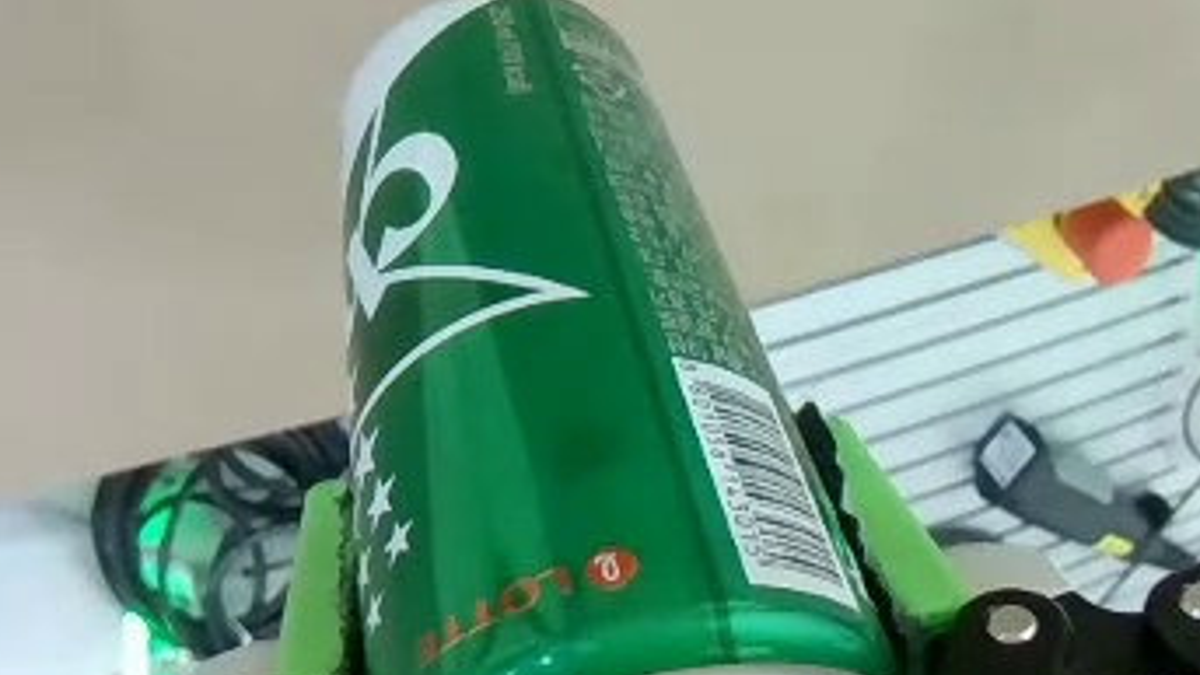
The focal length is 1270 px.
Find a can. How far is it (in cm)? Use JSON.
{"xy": [627, 662], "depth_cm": 10.7}
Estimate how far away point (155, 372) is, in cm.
46.0
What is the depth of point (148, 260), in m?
0.439
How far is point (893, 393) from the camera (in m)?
0.716
